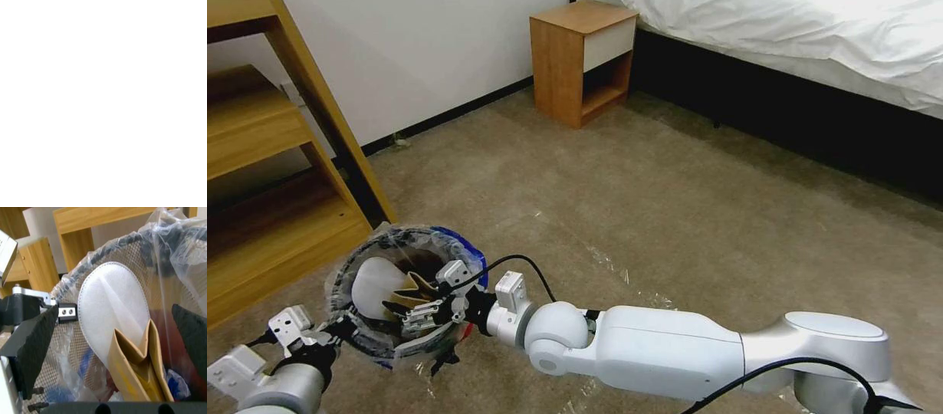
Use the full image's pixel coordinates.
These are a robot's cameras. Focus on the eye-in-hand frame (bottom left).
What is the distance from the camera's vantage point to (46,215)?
1260 mm

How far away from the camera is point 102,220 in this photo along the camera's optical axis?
666 mm

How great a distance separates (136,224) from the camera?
1033 millimetres

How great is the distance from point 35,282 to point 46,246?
20.0 cm

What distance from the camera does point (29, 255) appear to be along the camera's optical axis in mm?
778

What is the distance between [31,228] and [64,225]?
85.1 centimetres

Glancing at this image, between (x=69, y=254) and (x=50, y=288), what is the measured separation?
0.743 ft

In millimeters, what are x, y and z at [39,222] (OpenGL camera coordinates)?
(-595, 614, -1308)

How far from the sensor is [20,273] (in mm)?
796

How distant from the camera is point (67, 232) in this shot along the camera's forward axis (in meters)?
0.73

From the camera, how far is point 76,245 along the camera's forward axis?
873 millimetres

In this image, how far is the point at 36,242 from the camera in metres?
0.82

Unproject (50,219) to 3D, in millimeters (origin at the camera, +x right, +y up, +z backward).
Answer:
(-470, 613, -1253)

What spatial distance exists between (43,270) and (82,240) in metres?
0.29

